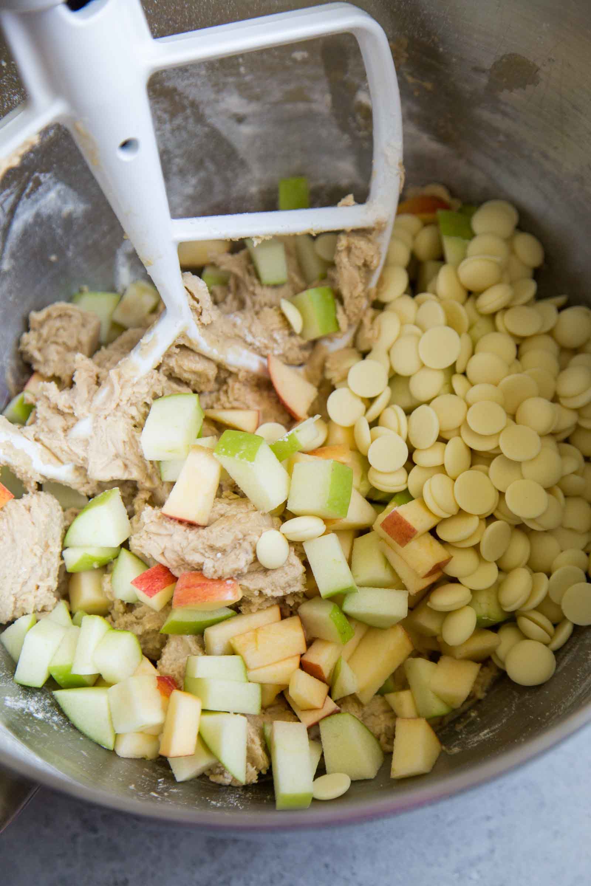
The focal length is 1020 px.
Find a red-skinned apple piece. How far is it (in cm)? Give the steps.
Location: (291, 387)
Opposite edges: (269, 355), (307, 417)
Size in pixels = sqrt((307 - 269)^2 + (417 - 355)^2) = 73 px
True size ≈ 2.2 cm
Distance = focal length * true size / size in pixels = 1020 * 2.2 / 73 = 30.7 cm
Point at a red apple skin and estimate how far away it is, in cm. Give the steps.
Location: (204, 590)
Opposite edges: (174, 591), (241, 591)
Size in pixels = 241 - 174 = 67 px
True size ≈ 1.8 cm
Distance = focal length * true size / size in pixels = 1020 * 1.8 / 67 = 27.4 cm
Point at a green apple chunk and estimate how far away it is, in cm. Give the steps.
Location: (291, 765)
Opposite edges: (288, 723), (294, 808)
Size in pixels = sqrt((294 - 288)^2 + (808 - 723)^2) = 85 px
True size ≈ 2.2 cm
Distance = focal length * true size / size in pixels = 1020 * 2.2 / 85 = 26.4 cm
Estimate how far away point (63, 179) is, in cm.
31.1
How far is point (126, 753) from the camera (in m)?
0.273
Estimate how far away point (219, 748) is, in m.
0.265
